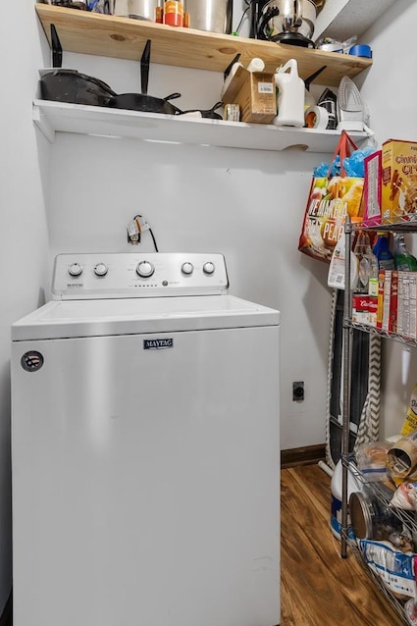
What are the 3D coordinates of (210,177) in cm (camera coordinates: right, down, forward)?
(1, -68, 183)

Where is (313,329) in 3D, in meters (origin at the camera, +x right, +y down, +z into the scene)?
(0.56, 0.07, 2.02)

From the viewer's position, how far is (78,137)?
1.69 metres

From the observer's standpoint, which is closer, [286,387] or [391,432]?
[391,432]

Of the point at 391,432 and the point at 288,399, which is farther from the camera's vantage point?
the point at 288,399

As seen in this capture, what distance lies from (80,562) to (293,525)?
914 mm

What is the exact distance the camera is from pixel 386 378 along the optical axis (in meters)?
1.65

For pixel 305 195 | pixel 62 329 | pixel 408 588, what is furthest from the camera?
pixel 305 195

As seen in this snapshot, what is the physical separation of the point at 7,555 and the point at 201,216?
4.66 feet

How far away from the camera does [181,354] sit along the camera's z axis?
998 mm

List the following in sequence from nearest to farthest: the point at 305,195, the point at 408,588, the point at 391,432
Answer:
the point at 408,588
the point at 391,432
the point at 305,195

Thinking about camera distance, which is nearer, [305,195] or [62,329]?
[62,329]

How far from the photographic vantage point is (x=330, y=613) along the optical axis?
121cm

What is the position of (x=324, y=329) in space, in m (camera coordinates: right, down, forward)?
(0.63, 0.07, 2.04)

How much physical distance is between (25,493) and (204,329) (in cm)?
54

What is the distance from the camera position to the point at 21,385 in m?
0.92

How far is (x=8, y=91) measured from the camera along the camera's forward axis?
3.51 feet

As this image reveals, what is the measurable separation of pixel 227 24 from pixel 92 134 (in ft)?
2.53

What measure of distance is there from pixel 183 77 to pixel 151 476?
173 centimetres

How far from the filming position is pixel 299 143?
69.2 inches

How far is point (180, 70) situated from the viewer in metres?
1.76

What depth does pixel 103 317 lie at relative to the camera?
3.31 feet

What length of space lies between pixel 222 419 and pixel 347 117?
1.50 m
